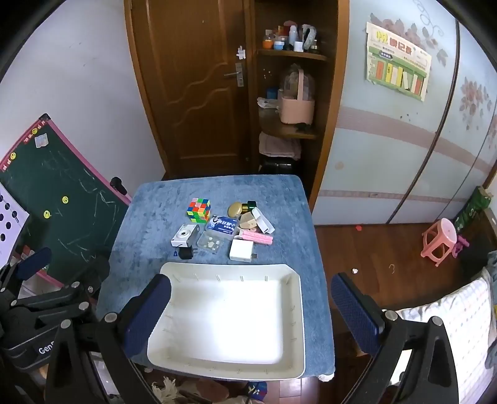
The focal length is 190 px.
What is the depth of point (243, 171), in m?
1.727
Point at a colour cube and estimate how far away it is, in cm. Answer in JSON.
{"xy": [199, 209], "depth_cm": 54.5}
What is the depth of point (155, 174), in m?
1.513
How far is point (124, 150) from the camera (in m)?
1.047
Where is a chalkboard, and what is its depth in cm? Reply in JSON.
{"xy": [88, 220], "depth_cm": 56.0}
